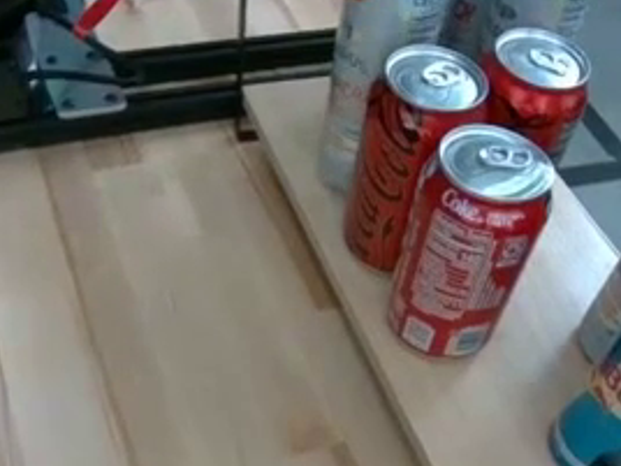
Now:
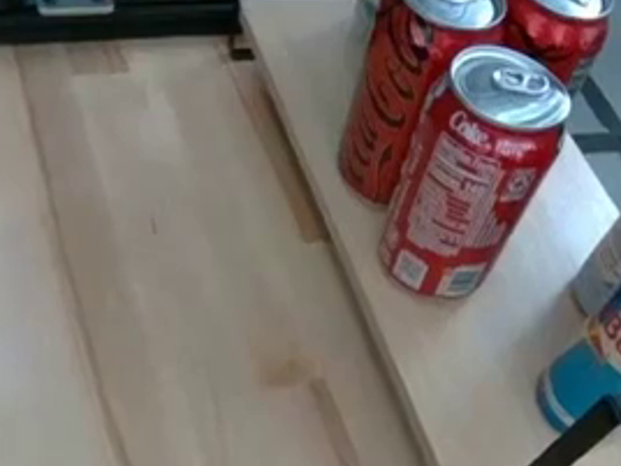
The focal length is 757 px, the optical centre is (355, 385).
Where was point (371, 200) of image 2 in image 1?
[377, 268]
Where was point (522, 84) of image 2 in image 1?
[507, 159]
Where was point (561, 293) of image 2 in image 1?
[567, 342]
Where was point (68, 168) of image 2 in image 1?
[93, 258]
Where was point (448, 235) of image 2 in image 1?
[450, 300]
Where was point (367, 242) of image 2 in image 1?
[376, 308]
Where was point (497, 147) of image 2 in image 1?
[487, 219]
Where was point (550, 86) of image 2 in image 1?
[533, 159]
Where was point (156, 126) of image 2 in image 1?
[172, 211]
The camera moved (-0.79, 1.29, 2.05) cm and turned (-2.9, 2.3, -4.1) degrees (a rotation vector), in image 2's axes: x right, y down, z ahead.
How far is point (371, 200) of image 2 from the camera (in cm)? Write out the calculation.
Same point in image 1: (377, 268)
Lens distortion: small
Corrected for the turn = (377, 268) rotated by (2.9, -2.3, 4.1) degrees = (356, 229)
Shift in y = 229 - 200 = 29 px
Pixels from centre = 229 - 385 = -156 px
Depth = (focal length * move down - pixels from centre * move ahead) / shift = (757 * 1.29 - (-156) * 2.05) / 29 = (976.53 - (-319.8)) / 29 = 1296.33 / 29 = 44.7 cm
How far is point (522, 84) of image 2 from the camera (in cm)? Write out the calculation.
Same point in image 1: (507, 159)
Lens distortion: small
Corrected for the turn = (507, 159) rotated by (2.9, -2.3, 4.1) degrees = (495, 129)
Shift in y = 129 - 84 = 45 px
Pixels from centre = 129 - 385 = -256 px
Depth = (focal length * move down - pixels from centre * move ahead) / shift = (757 * 1.29 - (-256) * 2.05) / 45 = (976.53 - (-524.8)) / 45 = 1501.33 / 45 = 33.4 cm
